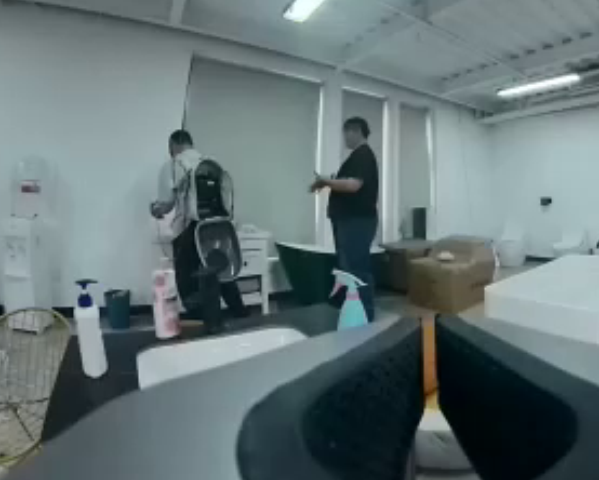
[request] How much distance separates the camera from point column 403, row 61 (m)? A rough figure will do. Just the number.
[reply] 3.6
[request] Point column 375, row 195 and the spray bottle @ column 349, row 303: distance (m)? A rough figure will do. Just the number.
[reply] 2.0
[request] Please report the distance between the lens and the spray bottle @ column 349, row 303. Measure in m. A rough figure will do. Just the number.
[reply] 0.9
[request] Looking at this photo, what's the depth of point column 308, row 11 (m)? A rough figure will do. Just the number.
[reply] 2.2
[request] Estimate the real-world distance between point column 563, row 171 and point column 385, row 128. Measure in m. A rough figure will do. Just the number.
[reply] 2.8
